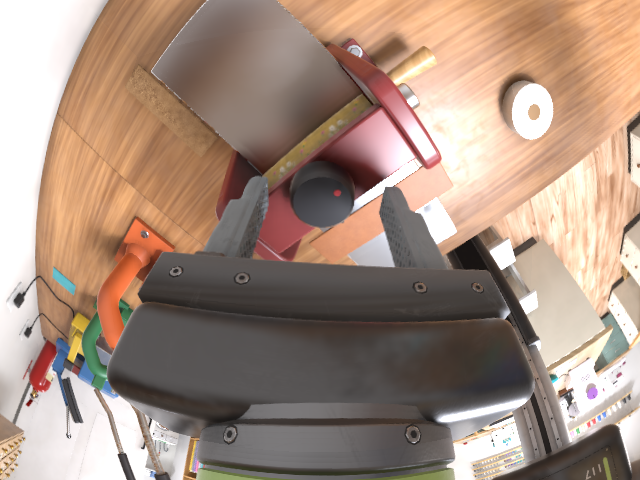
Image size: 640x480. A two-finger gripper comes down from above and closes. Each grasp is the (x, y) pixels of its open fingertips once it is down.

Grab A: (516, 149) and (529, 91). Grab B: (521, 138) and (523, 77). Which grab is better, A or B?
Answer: B

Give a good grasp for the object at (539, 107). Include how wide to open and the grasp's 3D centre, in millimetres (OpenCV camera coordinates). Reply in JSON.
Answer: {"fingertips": [[516, 136], [532, 78]], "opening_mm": 90, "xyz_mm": [283, -182, 265]}

